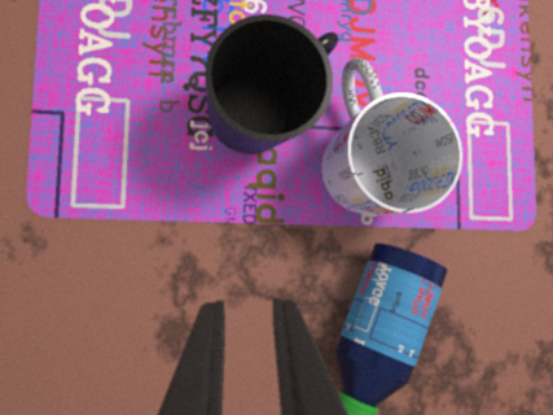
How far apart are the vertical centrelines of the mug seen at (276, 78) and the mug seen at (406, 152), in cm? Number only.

11

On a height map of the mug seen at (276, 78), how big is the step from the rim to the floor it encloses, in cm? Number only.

9

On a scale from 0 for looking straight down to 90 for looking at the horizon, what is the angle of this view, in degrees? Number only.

12

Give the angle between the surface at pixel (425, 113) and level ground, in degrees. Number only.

89

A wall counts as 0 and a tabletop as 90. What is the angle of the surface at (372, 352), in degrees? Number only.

61

